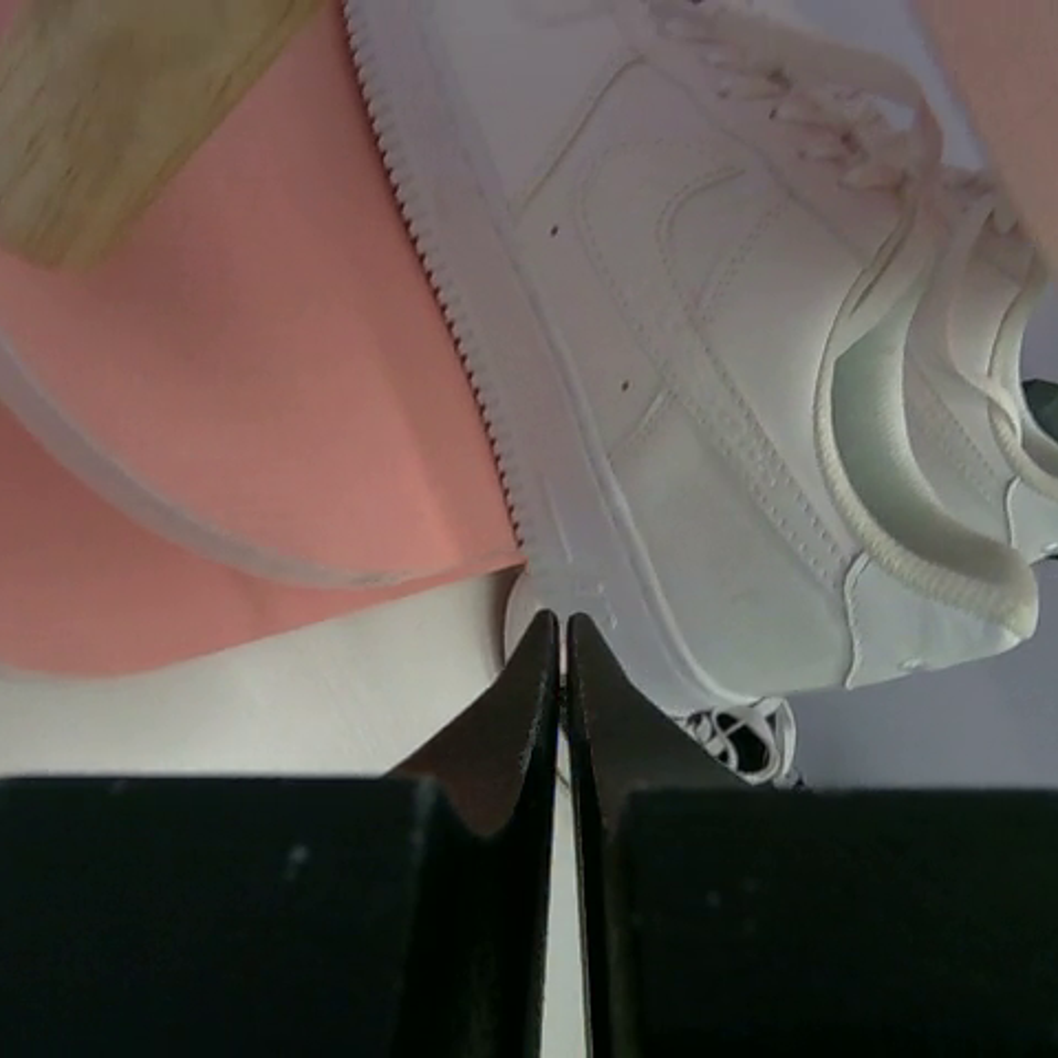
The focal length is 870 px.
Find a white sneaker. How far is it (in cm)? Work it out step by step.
Position in the image: (668, 225)
Endpoints: (472, 371), (925, 275)
Apparent size = √((925 - 472)² + (371 - 275)²) = 463 px
True size ≈ 11.7 cm
Depth = focal length × true size / apparent size = 870 × 11.7 / 463 = 22.0 cm
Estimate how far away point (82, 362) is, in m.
0.164
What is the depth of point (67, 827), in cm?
3.3
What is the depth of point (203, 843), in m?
0.033
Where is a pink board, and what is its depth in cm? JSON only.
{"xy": [252, 380], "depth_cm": 19.3}
